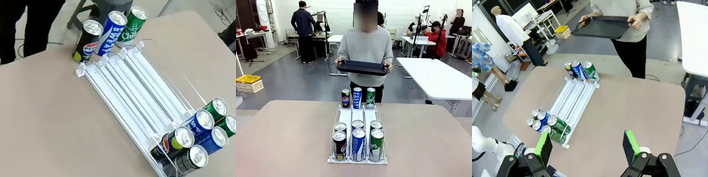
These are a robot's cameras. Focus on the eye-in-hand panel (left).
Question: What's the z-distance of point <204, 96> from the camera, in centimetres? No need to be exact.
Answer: 89cm

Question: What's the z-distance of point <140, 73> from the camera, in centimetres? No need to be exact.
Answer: 81cm

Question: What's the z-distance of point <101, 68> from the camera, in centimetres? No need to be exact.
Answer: 76cm

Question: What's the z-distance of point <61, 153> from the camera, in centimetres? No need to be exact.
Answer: 59cm

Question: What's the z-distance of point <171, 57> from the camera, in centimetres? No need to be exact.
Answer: 92cm

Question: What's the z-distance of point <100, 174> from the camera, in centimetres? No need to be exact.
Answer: 60cm

